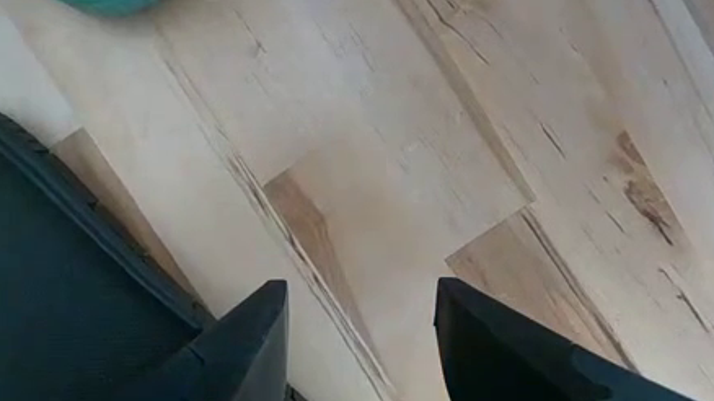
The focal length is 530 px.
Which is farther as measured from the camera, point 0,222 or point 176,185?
point 176,185

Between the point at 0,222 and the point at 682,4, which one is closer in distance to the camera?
the point at 0,222

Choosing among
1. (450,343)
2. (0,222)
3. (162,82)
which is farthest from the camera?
(162,82)

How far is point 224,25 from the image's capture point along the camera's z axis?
0.200 meters

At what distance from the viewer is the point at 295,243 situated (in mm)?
209

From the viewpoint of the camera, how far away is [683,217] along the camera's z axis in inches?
8.83

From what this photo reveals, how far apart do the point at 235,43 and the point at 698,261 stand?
8.13 inches

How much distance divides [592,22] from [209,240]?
17.3cm

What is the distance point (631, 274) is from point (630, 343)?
0.095 ft

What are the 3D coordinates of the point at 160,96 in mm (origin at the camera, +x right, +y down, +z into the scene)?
(-76, -40, 200)

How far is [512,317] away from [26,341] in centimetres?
16.8

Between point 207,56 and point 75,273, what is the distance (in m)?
0.093

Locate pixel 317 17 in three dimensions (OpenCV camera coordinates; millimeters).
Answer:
(-16, -70, 204)

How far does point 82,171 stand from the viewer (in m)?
0.199

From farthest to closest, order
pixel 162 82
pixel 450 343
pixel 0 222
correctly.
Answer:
pixel 162 82
pixel 0 222
pixel 450 343

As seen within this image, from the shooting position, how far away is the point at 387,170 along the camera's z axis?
210mm

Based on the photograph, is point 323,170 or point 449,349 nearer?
point 449,349

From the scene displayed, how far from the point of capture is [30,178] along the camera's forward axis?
171 millimetres

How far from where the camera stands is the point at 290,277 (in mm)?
209

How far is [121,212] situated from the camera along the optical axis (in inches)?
7.91

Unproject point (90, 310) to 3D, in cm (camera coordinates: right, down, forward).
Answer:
(-9.3, 3.8, 17.6)

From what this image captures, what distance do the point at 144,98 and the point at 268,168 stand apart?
5.5 centimetres

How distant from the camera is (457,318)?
0.092m
